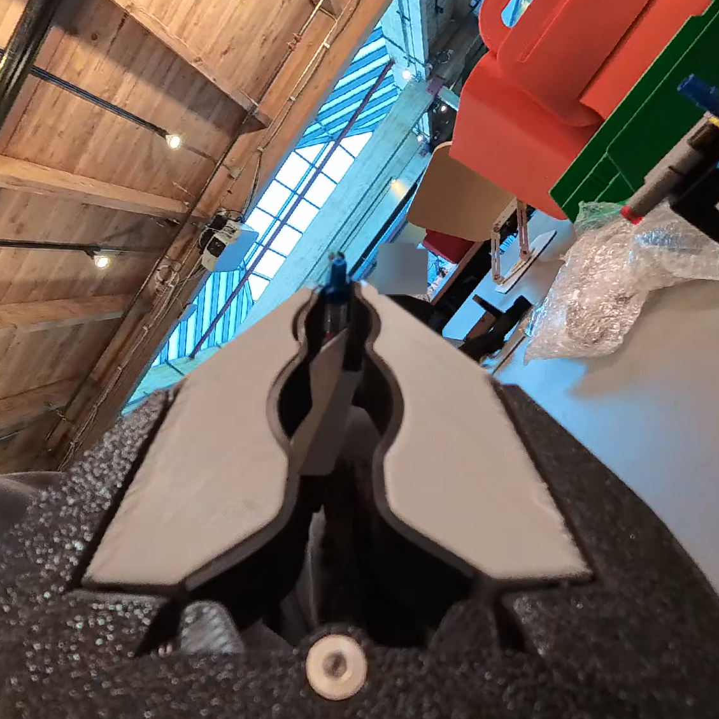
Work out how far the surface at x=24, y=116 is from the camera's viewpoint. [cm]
308.3 centimetres.
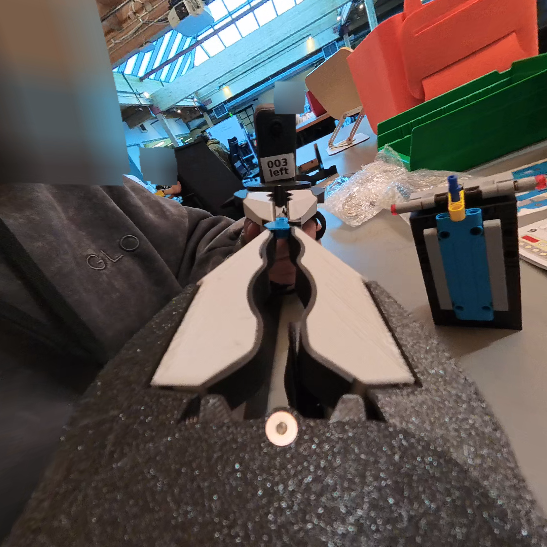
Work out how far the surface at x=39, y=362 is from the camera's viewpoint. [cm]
23.5 centimetres.
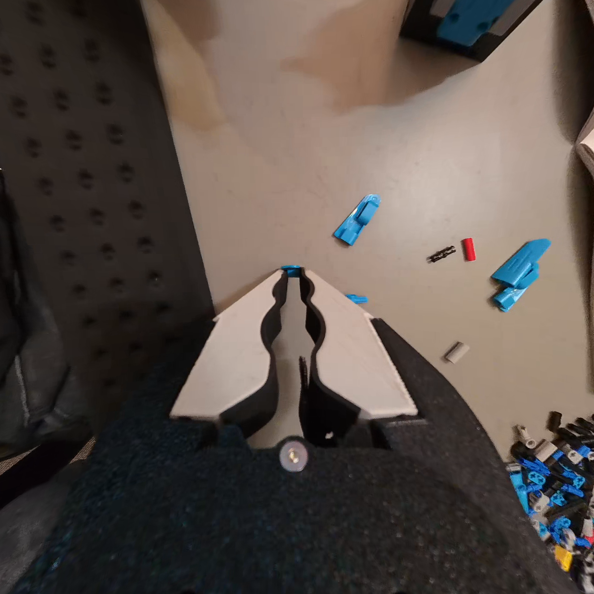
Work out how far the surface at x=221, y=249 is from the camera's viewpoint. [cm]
17.4 centimetres.
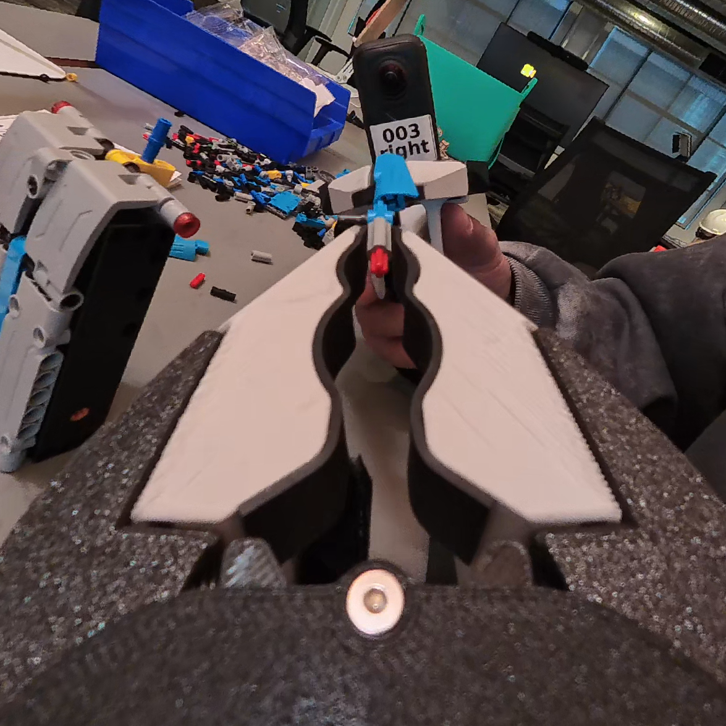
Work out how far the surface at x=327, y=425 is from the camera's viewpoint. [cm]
7.9 centimetres.
